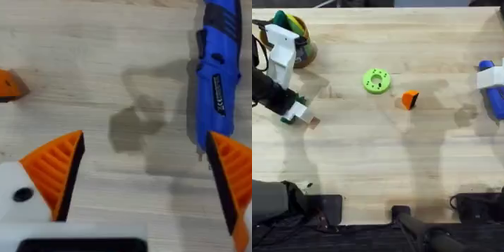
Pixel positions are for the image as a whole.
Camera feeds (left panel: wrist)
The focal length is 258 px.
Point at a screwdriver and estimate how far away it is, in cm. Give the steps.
Position in the image: (217, 70)
Opposite edges: (195, 76), (240, 77)
Size in pixels = sqrt((240 - 195)^2 + (77 - 76)^2) = 45 px
Real size: about 5.5 cm
Distance from the camera = focal length * real size / size in pixels = 258 * 5.5 / 45 = 31.5 cm
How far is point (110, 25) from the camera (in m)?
0.339
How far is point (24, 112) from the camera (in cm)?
35.8
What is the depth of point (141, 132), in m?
0.360
